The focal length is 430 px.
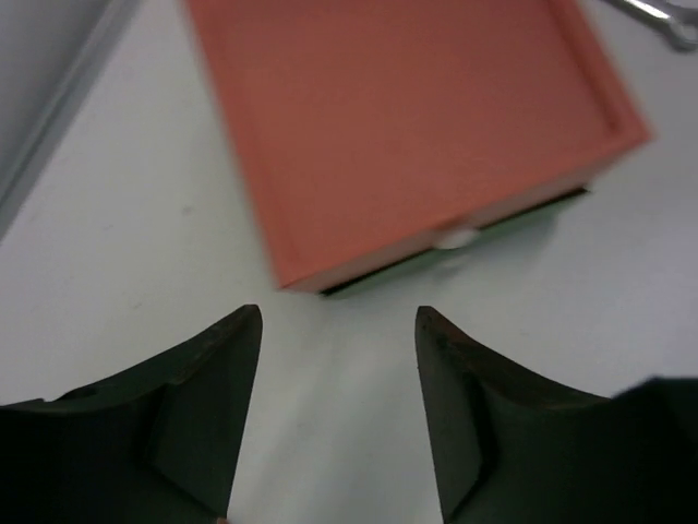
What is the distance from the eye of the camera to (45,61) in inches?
16.45

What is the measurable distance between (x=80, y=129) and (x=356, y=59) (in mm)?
347

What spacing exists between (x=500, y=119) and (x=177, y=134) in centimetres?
31.5

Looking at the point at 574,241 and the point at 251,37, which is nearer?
the point at 251,37

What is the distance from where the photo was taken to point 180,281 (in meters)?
0.39

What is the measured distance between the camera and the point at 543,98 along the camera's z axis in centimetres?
20.2

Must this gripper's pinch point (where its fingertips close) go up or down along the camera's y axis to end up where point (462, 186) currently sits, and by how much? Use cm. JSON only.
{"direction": "up", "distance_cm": 5.6}

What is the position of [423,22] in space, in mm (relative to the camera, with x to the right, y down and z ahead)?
(37, -125, 215)

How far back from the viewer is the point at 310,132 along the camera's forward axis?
0.22 m

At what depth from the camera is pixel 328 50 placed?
0.22 metres

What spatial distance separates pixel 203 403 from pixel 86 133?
439mm

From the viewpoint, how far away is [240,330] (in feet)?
0.39

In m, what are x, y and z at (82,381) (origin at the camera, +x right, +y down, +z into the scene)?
(-0.253, 0.107, 0.396)

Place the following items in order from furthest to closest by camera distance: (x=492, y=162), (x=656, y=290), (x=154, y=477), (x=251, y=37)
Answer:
(x=656, y=290) → (x=251, y=37) → (x=492, y=162) → (x=154, y=477)

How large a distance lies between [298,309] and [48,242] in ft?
0.88

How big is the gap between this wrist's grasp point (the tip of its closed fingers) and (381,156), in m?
0.10

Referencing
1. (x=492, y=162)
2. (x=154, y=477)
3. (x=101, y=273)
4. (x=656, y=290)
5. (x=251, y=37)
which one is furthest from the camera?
(x=101, y=273)

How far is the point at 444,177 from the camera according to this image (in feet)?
0.68

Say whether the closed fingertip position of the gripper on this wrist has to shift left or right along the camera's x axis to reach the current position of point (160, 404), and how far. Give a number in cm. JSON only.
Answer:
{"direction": "left", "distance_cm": 2.7}

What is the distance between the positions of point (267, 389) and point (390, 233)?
21.3 cm

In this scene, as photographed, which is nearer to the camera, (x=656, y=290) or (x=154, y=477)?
(x=154, y=477)

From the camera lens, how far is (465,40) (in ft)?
0.69

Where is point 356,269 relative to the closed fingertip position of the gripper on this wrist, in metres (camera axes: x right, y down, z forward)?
(0.008, -0.016, 0.094)

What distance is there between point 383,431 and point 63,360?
0.31 meters

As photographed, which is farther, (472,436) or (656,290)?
(656,290)

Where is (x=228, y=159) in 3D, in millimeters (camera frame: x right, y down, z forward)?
(-113, -99, 390)

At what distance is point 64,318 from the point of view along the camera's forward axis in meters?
0.41
